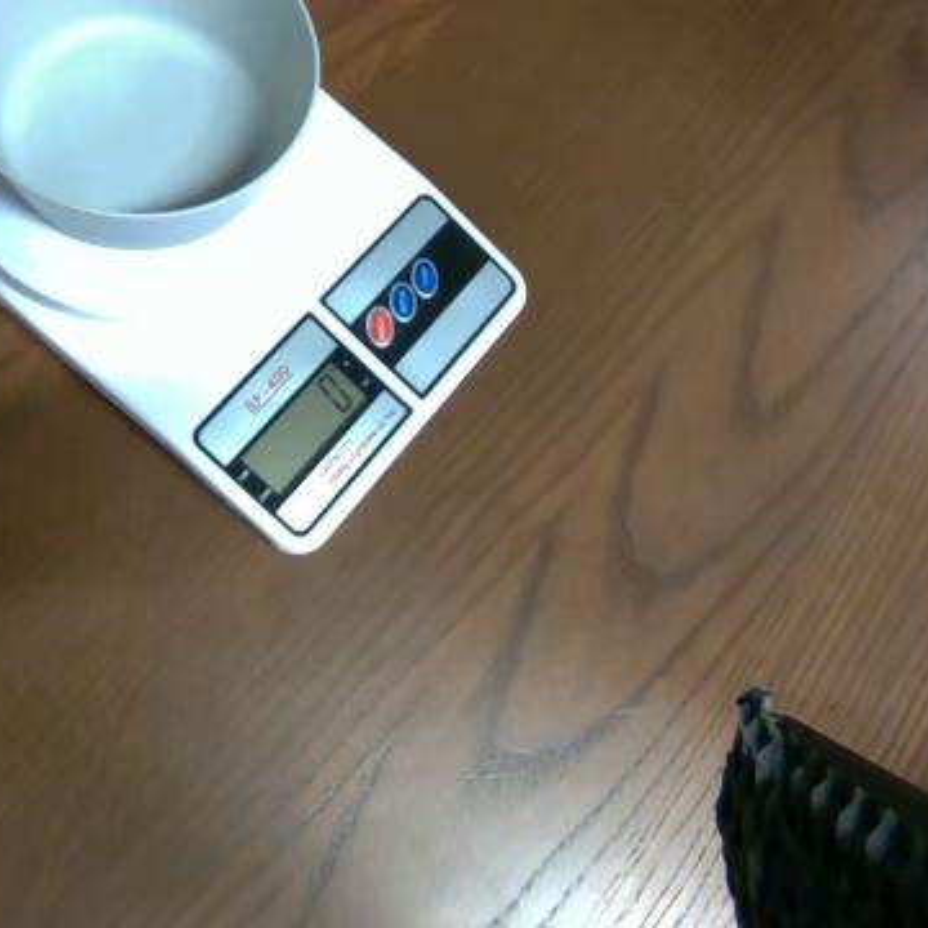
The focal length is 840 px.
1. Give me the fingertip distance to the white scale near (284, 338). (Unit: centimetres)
Approximately 23 cm
